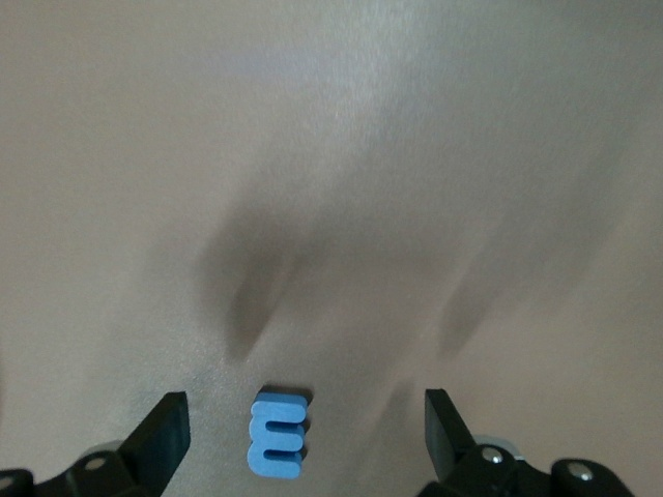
Pixel (438, 294) lies at roughly 17.3 centimetres from the camera.
The range from the camera to pixel (28, 408) is 18.0 centimetres.
The distance from the camera to pixel (162, 145) comes out to 16.4 centimetres.
Looking through the camera, pixel (93, 77) is about 16.0 centimetres away.
Pixel (438, 294) lies at a distance from pixel (93, 77) of about 16.8 centimetres.
Pixel (307, 34) lies at roughly 15.8 centimetres from the camera.
